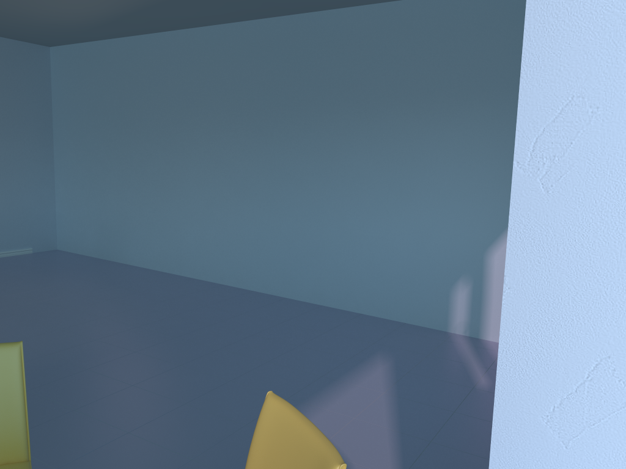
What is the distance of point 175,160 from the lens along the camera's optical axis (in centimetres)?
553

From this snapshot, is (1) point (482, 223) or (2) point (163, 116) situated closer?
(1) point (482, 223)

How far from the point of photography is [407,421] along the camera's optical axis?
262 centimetres

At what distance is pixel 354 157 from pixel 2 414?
3343 millimetres

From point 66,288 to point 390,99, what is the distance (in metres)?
3.35

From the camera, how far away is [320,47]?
4620 millimetres

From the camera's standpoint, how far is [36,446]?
2.30m

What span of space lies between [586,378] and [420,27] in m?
3.98

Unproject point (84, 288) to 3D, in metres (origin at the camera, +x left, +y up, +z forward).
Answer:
(2.11, -0.50, 5.00)

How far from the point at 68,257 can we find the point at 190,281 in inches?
78.9

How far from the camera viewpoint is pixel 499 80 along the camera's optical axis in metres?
3.85

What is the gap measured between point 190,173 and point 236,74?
1.08m

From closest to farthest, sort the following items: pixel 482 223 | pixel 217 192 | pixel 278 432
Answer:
pixel 278 432
pixel 482 223
pixel 217 192

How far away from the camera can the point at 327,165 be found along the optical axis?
4547mm

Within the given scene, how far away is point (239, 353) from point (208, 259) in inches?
82.0

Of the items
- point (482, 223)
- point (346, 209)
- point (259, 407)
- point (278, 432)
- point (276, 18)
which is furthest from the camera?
point (276, 18)

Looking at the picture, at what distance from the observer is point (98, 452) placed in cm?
227

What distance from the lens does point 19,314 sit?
416cm

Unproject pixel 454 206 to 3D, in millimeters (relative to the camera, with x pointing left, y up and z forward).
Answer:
(-1040, 204, 3982)

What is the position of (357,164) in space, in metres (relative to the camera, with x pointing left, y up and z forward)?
(-0.36, 0.57, 4.40)

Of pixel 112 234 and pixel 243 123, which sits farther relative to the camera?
pixel 112 234

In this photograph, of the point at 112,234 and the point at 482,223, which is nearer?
the point at 482,223

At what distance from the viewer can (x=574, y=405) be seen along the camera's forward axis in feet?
2.05
